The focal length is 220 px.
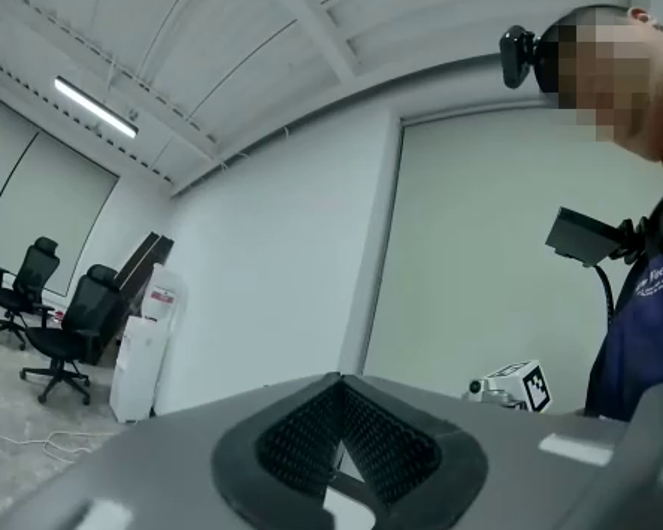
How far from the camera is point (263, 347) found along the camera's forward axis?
3.254 feet

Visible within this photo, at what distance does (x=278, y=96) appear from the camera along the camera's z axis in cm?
162.1

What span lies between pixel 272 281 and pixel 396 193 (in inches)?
30.68

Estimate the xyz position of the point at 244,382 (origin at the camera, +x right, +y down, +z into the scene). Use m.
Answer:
(-0.421, 0.566, 0.975)

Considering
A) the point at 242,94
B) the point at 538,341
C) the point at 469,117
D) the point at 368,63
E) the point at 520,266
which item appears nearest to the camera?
the point at 538,341

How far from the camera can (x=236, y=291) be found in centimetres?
128.4

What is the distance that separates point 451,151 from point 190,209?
9.629ft

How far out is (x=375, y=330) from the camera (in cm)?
88.5

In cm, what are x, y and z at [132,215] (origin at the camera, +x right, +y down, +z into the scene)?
(-330.8, -82.0, 301.8)

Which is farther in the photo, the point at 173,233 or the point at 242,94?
the point at 173,233

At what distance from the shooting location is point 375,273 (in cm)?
96.0

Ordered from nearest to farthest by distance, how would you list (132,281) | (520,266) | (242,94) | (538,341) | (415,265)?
(538,341), (520,266), (415,265), (242,94), (132,281)

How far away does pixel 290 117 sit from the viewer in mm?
1595

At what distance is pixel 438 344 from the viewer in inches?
28.84

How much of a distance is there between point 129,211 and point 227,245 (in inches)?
119.08

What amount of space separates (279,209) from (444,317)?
1.089 metres

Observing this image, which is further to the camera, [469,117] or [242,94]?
[242,94]

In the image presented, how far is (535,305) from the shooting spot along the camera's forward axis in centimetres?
59.3

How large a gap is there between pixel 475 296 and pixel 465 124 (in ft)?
3.207

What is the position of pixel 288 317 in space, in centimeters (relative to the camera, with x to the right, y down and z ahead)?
(-18.9, 23.1, 97.5)

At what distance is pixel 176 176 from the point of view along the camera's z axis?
10.546 feet

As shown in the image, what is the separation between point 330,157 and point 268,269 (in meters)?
0.764

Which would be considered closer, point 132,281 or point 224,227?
point 224,227
